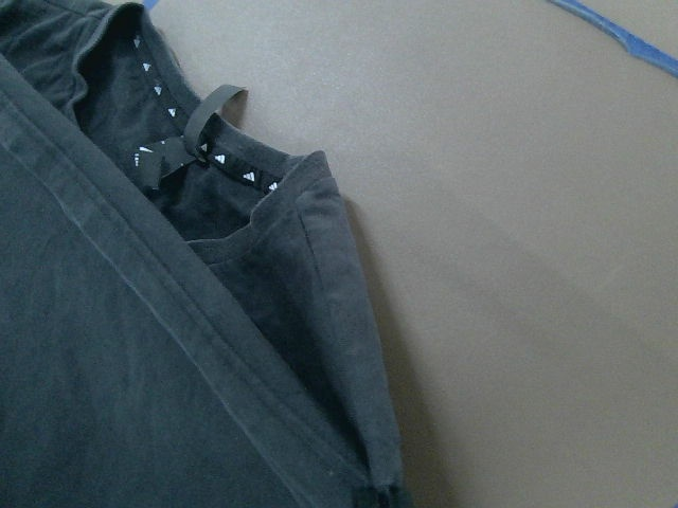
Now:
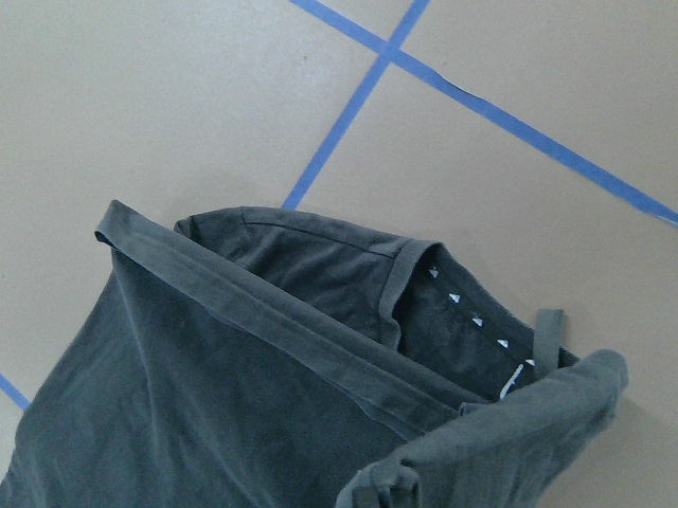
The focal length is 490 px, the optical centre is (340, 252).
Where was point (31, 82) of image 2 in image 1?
out of view
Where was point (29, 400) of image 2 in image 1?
out of view
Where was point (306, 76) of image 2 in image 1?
out of view
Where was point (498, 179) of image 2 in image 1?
out of view
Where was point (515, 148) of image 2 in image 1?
out of view
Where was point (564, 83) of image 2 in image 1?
out of view
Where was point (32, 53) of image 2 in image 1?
out of view
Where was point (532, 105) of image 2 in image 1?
out of view
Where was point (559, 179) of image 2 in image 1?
out of view
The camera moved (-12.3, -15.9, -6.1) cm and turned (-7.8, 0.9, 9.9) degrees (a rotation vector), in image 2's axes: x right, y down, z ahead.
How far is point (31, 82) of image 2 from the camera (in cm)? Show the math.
Match in image 1: out of view, so can't triangulate
Depth: about 42.2 cm
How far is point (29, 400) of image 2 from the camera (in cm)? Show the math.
Match in image 1: out of view, so can't triangulate
Depth: about 40.4 cm
